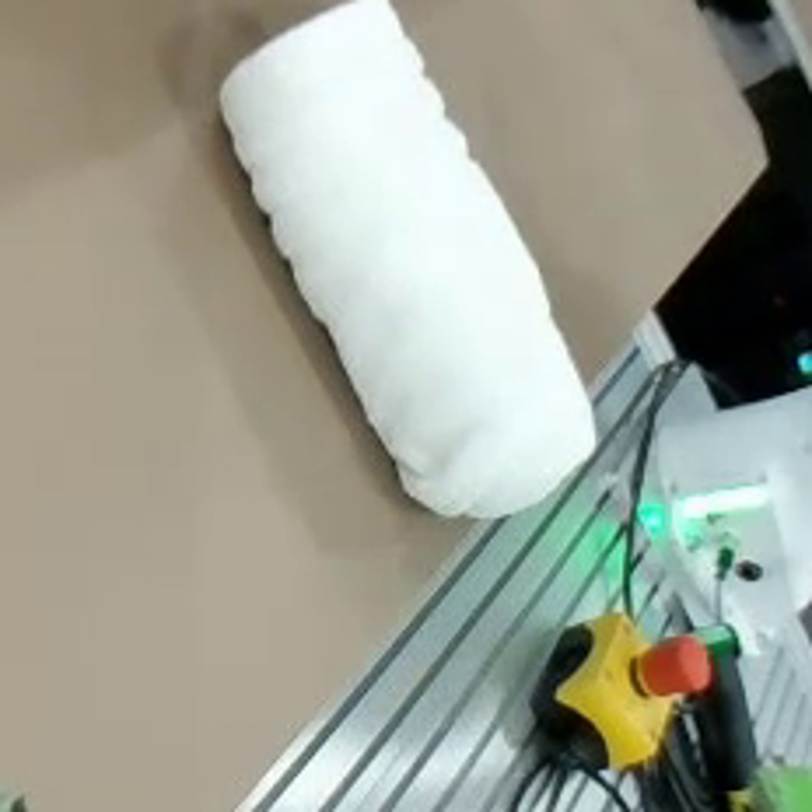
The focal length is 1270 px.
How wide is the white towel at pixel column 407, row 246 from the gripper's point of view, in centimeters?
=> 8.9 cm
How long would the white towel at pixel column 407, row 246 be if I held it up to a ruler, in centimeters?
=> 21.0 cm
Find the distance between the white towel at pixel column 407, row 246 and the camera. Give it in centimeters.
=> 48.1 cm
